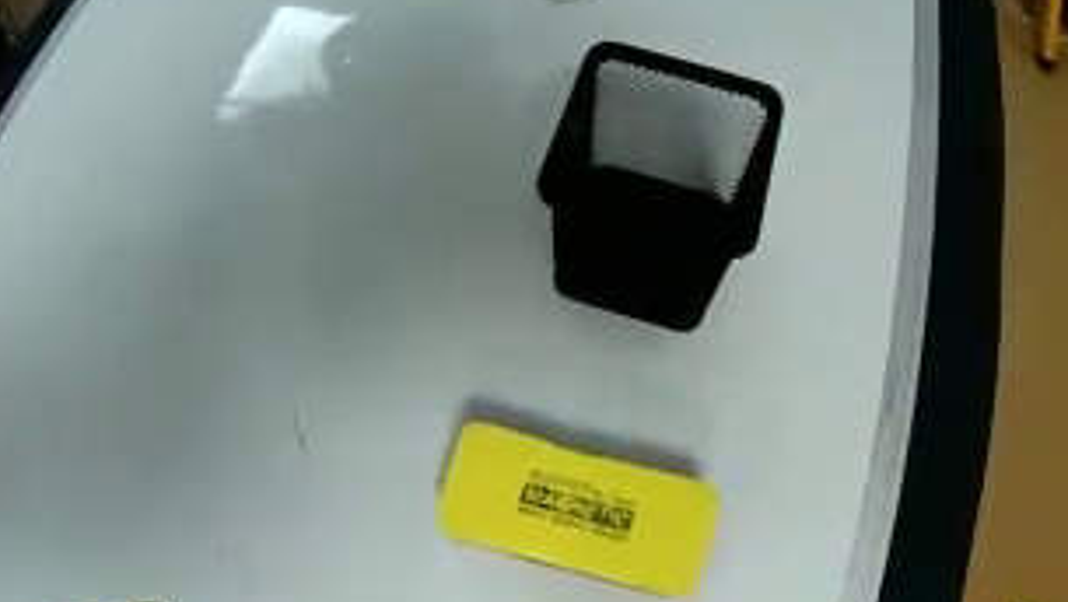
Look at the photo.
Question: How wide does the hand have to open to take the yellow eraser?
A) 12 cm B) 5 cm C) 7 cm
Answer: B

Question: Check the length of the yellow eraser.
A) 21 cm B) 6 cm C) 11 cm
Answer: C

